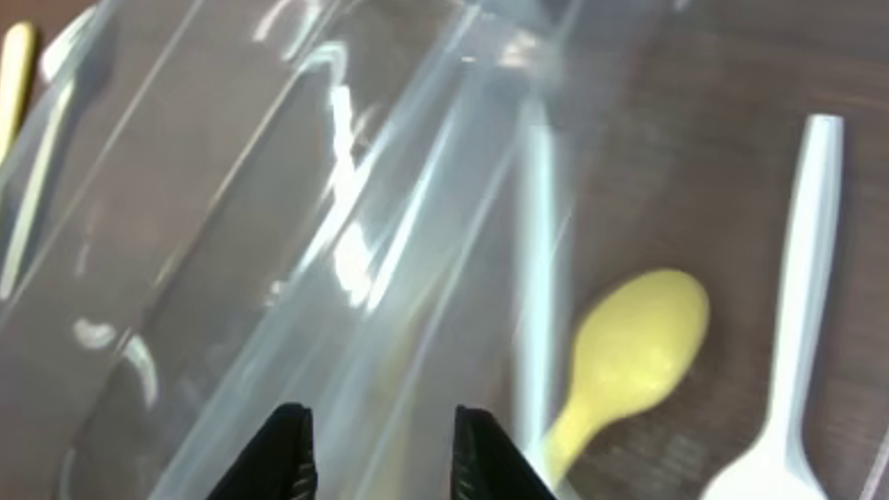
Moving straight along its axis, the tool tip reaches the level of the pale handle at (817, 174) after 13.8 cm.
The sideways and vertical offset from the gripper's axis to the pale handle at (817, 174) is 13.5 cm to the right and 2.6 cm down.
